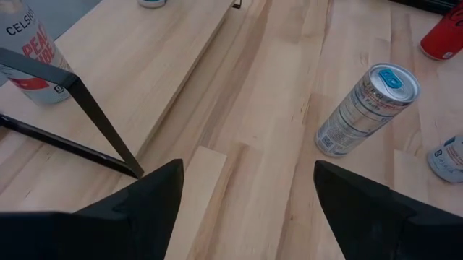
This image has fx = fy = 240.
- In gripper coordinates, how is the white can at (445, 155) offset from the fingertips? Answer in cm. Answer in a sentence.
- In the end effector's own frame, reaching the white can at (445, 155) takes a move of 28.4 centimetres right, 8.5 centimetres down and 19.6 centimetres forward.
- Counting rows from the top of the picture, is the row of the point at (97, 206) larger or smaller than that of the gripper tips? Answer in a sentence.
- The row number is larger for the point at (97, 206).
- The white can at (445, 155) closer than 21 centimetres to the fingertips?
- No
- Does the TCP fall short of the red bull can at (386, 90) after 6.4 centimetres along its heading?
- Yes
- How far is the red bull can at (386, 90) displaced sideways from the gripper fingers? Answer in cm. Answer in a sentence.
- Measured left/right from the fingertips, the red bull can at (386, 90) sits 14.1 centimetres right.
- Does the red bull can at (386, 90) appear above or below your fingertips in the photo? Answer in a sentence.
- In the photo, the red bull can at (386, 90) is above the fingertips.
